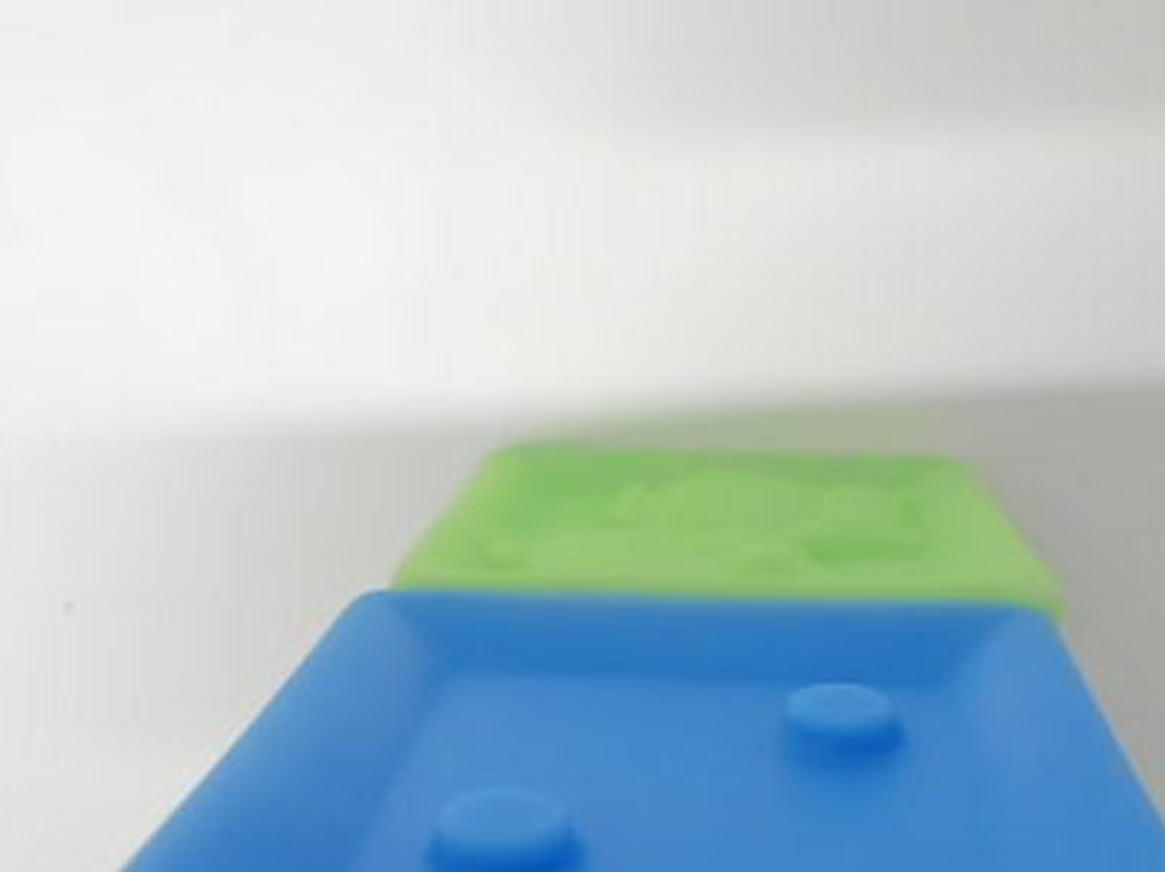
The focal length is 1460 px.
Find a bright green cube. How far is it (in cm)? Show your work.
Position in the image: (554, 517)
Endpoints: (444, 514), (1018, 538)
Size in the image = sqrt((1018 - 444)^2 + (538 - 514)^2) = 575 px
True size: about 5.3 cm
Depth = focal length * true size / size in the image = 1460 * 5.3 / 575 = 13.5 cm
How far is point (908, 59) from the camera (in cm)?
14.8
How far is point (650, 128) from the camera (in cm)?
15.1
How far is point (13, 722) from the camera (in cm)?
17.0
